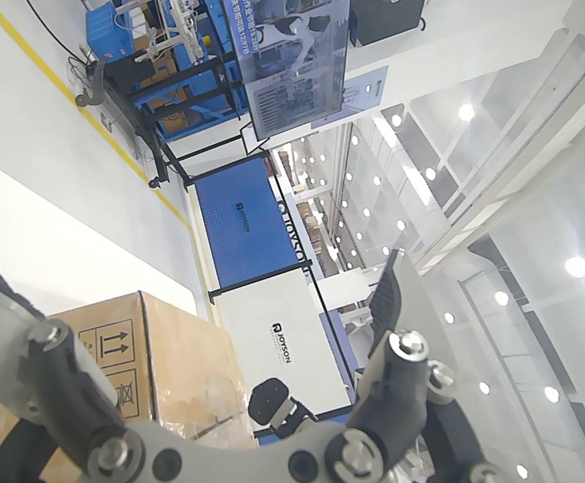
Q1. What's the camera's distance to the spot at pixel (556, 423)? Answer in a sentence.
A1. The distance between the lens and the spot at pixel (556, 423) is 4.95 m.

Q2. Of the two, the spot at pixel (559, 85) and the spot at pixel (293, 358), which is closest to the camera? Answer in a sentence.
A2. Of the spot at pixel (559, 85) and the spot at pixel (293, 358), the one in front from the camera's view is the spot at pixel (293, 358).

Q3. Length of the straight line joining the spot at pixel (205, 161) and the spot at pixel (315, 307)? Answer in a sentence.
A3. The vector from the spot at pixel (205, 161) to the spot at pixel (315, 307) has a length of 2.10 m.

Q4. distance camera the spot at pixel (205, 161)
Answer in a sentence.
A4. The spot at pixel (205, 161) lies at roughly 3.70 m from the camera.

Q5. What's the z-distance of the spot at pixel (166, 52) from the camera? Tell me briefly.
A5. The depth of the spot at pixel (166, 52) is 2.52 m.

Q6. i need the depth for the spot at pixel (315, 307)
Answer in a sentence.
A6. The estimated depth of the spot at pixel (315, 307) from the camera is 3.22 m.

Q7. Give me the depth of the spot at pixel (197, 100). Answer in a sentence.
A7. Relative to the camera, the spot at pixel (197, 100) sits at a depth of 2.60 m.

